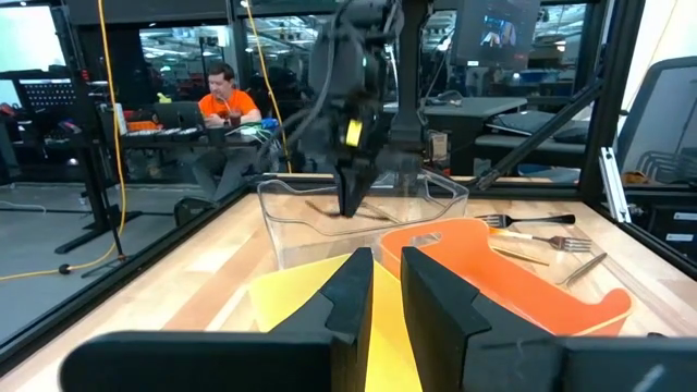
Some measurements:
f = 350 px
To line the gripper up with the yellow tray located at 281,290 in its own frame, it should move 3.2 inches left and 6.0 inches down.
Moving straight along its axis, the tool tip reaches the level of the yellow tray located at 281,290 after 8.1 inches.
